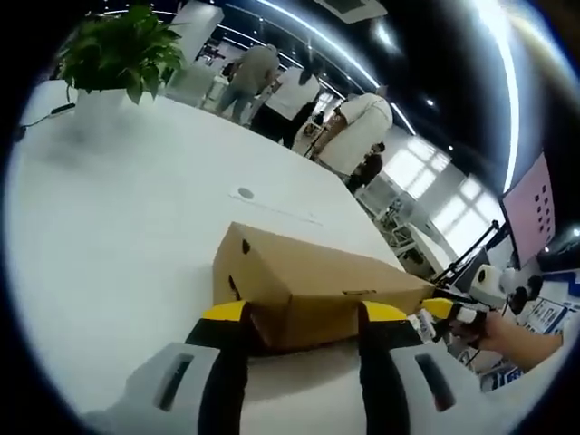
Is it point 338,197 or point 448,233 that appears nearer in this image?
point 338,197

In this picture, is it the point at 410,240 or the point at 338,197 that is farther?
the point at 410,240

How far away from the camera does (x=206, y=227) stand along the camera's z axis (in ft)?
0.982

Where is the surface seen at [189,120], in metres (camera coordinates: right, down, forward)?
(-0.421, -0.381, 0.561)

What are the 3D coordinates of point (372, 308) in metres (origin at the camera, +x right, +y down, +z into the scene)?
(0.040, 0.049, 0.094)

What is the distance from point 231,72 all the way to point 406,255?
11.388 feet

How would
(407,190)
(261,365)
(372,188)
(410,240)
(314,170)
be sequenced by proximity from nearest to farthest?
(261,365) < (314,170) < (410,240) < (372,188) < (407,190)

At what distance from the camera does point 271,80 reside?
2.016m

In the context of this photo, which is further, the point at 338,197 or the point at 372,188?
the point at 372,188

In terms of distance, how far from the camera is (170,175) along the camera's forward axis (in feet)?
1.061

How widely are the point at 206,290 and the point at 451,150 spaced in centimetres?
563.3

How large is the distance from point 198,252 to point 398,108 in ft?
17.985

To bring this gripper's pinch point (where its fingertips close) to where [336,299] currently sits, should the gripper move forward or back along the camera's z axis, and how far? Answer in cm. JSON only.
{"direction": "back", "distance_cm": 2.3}

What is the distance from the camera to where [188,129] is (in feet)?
1.675

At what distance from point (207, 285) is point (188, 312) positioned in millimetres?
49

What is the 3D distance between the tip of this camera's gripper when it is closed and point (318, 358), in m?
0.195

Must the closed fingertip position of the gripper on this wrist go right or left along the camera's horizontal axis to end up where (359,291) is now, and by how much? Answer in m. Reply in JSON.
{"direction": "right", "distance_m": 0.041}

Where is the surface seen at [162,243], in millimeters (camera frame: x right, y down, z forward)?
(-200, 32, 223)

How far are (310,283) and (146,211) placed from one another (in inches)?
11.31

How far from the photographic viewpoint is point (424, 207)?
4.165m

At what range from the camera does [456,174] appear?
3.620 meters

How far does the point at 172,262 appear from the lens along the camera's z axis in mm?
215

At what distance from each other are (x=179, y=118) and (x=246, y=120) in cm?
186.7

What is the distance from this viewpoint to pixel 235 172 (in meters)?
0.487

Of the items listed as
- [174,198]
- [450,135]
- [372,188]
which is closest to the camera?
[174,198]

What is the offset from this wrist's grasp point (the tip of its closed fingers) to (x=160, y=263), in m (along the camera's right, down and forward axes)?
(-0.185, 0.006, 0.077)

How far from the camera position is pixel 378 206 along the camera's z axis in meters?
2.757
